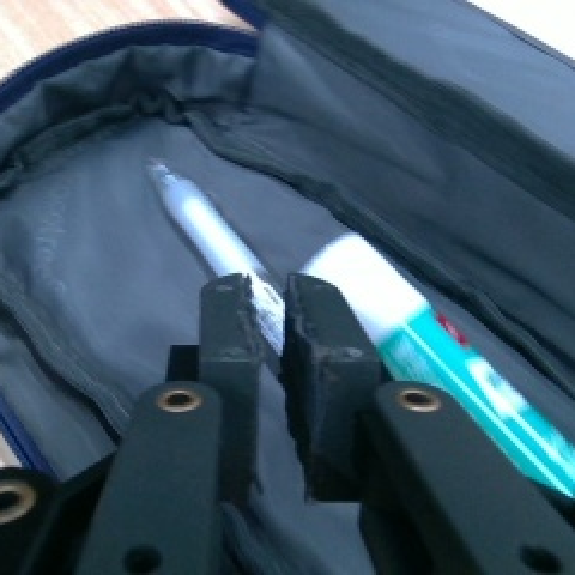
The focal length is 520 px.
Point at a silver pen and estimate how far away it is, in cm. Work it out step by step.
Position in the image: (219, 245)
Opposite edges: (207, 263), (239, 238)
Apparent size = sqrt((239 - 207)^2 + (263 - 238)^2) = 41 px
Physical size: about 1.2 cm
Depth = focal length * physical size / apparent size = 520 * 1.2 / 41 = 15.2 cm
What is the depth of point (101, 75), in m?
0.155
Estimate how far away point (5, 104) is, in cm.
13.8
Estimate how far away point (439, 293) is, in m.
0.150
